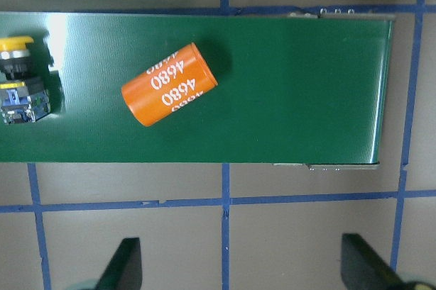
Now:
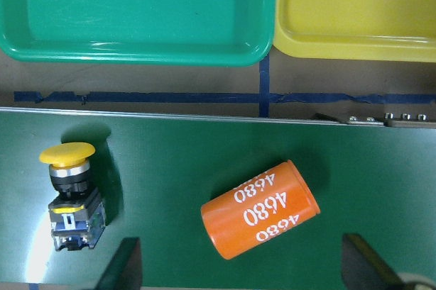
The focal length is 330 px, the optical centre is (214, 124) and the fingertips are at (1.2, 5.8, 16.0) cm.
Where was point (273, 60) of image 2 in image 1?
out of view
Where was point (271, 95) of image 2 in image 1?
[230, 8]
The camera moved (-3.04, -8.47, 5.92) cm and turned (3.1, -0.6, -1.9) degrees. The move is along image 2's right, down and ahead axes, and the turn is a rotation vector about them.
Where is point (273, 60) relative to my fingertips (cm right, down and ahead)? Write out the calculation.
Same point in image 1: out of view, so can't triangulate
Depth ≈ 32.8 cm
Right of the camera = (x - centre x) · depth / focal length = (273 - 214) · 32.8 / 330 = 5.9 cm
Down from the camera = (y - centre y) · depth / focal length = (60 - 124) · 32.8 / 330 = -6.4 cm
From the fingertips = (right, down, depth) - fingertips = (5.9, -6.4, 32.8) - (1.2, 5.8, 16.0) = (4.7, -12.2, 16.8) cm
Between the fingers? no
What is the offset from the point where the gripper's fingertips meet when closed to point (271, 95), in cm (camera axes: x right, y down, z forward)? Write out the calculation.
Same point in image 1: (230, 8)
Lens distortion: small
Without the rotation = (230, 8) rotated by (-3.1, 0.6, 1.9) degrees = (237, 28)
Disparity in y = 28 - 95 = -67 px
Pixels from centre = 28 - 124 = -96 px
Depth = (focal length · move down - pixels from centre · move ahead) / disparity = (330 · (-8.47) - (-96) · 5.92) / (-67) = (-2795.1 - (-568.32)) / (-67) = -2226.78 / (-67) = 33.2 cm
Right of the camera = (x - centre x) · depth / focal length = (271 - 214) · 33.2 / 330 = 5.7 cm
Down from the camera = (y - centre y) · depth / focal length = (95 - 124) · 33.2 / 330 = -2.9 cm
From the fingertips = (right, down, depth) - fingertips = (5.7, -2.9, 33.2) - (1.2, 5.8, 16.0) = (4.5, -8.7, 17.2) cm
Between the fingers? no
